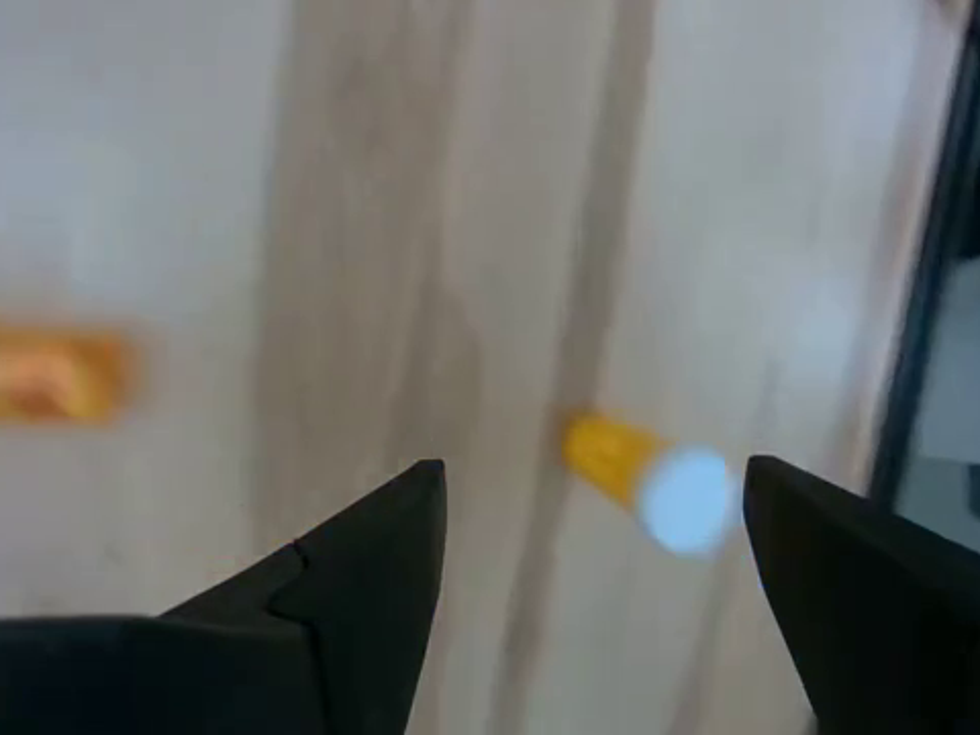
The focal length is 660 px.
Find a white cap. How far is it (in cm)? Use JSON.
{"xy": [689, 486], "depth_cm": 15.9}
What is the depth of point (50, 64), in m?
0.155
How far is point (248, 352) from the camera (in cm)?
17.9
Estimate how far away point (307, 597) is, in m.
0.062
